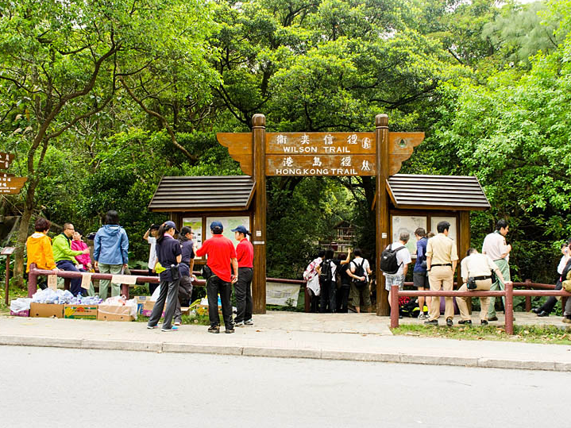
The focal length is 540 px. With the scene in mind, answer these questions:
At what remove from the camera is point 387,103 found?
19166 millimetres

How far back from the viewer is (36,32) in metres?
12.6

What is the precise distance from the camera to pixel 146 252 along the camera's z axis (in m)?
17.9

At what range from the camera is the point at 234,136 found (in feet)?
39.8

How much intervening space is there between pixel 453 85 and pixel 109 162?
11667 mm

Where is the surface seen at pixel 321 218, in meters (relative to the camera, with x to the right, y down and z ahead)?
(1.58, 0.21, 23.77)

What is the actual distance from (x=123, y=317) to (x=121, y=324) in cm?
49

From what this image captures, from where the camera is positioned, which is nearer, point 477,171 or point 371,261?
point 477,171

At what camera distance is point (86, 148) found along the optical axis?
22.1 m

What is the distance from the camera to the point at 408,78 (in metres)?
18.1

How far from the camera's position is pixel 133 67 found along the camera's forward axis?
1626cm

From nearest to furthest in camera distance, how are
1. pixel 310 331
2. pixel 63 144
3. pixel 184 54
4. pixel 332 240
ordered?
1. pixel 310 331
2. pixel 184 54
3. pixel 63 144
4. pixel 332 240

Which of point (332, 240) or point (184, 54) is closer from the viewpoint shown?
point (184, 54)

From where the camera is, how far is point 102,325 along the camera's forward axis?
383 inches

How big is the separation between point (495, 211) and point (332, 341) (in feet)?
30.6

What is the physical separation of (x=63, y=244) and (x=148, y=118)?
33.1 ft

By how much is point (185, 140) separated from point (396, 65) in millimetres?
7630

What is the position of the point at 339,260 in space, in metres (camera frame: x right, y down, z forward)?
(1.41, 1.20, 14.04)

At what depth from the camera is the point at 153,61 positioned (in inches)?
592

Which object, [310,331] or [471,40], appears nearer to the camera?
[310,331]

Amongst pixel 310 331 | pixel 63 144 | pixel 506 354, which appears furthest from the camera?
pixel 63 144

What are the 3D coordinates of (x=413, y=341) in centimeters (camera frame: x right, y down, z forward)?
(210, 209, 881)

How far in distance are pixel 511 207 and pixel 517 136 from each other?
3.39 metres
